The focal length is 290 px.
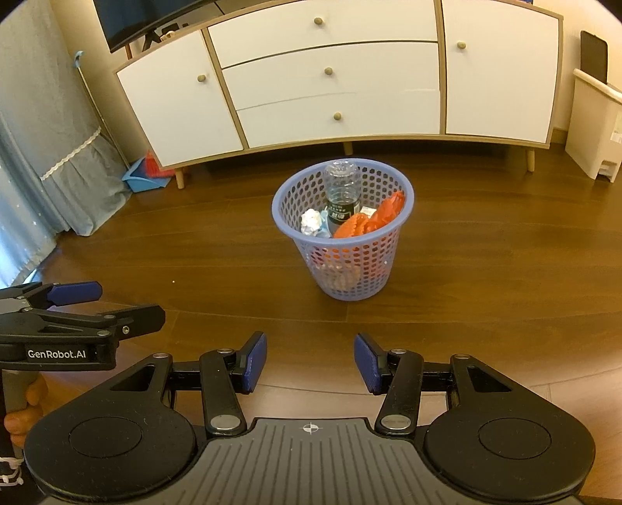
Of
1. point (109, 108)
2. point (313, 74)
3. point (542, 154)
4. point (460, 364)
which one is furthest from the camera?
point (109, 108)

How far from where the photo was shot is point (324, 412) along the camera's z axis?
1.424ft

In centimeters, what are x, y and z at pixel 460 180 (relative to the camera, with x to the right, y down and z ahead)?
(44.3, -25.9, 74.1)

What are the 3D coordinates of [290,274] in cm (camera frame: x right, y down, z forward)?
(-4.1, 1.2, 64.1)

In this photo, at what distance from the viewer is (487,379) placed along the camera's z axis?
0.227 feet

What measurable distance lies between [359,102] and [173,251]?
668 millimetres

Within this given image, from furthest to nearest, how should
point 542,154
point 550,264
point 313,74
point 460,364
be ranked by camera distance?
point 542,154 → point 313,74 → point 550,264 → point 460,364

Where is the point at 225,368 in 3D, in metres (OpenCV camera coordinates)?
(-0.024, 0.029, 0.078)

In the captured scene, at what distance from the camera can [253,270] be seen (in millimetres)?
671

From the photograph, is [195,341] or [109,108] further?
[109,108]

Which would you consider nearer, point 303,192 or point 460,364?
point 460,364

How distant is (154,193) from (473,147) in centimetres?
126.8

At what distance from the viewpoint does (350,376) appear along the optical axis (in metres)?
0.467

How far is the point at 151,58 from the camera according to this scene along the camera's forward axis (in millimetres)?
586

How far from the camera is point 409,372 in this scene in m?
0.076

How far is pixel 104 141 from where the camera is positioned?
0.935m

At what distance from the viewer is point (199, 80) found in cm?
65.1

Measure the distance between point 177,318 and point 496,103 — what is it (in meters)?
0.991

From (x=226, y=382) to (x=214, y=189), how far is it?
996 mm

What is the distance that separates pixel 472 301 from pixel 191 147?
919mm

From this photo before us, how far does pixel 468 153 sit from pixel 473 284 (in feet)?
1.833

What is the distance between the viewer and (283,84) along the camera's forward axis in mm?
656

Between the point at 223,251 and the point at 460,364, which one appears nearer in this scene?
the point at 460,364
